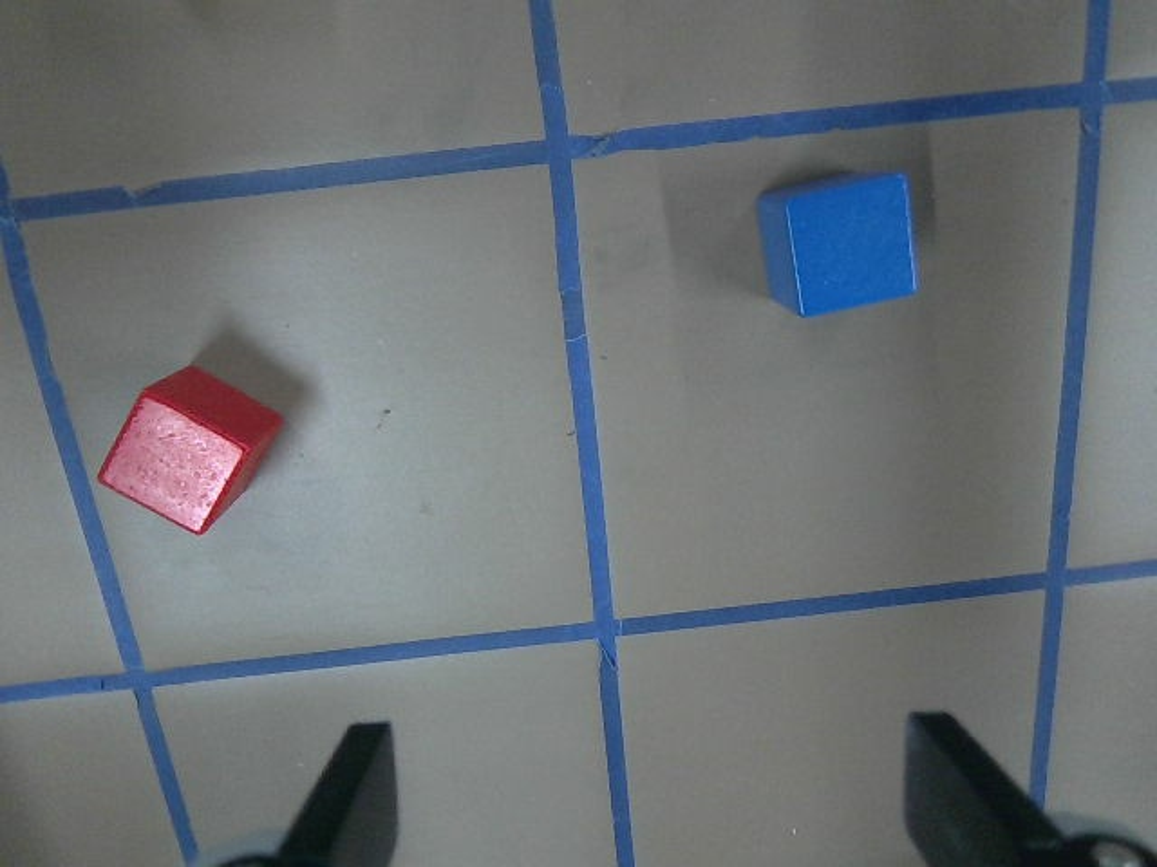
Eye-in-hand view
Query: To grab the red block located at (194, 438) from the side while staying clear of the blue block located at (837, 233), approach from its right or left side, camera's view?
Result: Left
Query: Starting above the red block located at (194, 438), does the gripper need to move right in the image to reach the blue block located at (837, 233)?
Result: Yes
